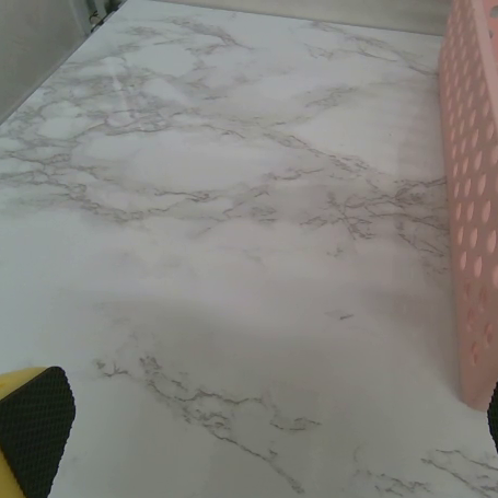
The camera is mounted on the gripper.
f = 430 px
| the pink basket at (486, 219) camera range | 6.2 in |
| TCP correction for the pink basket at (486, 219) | Right: 3.0 in / up: 0.4 in |
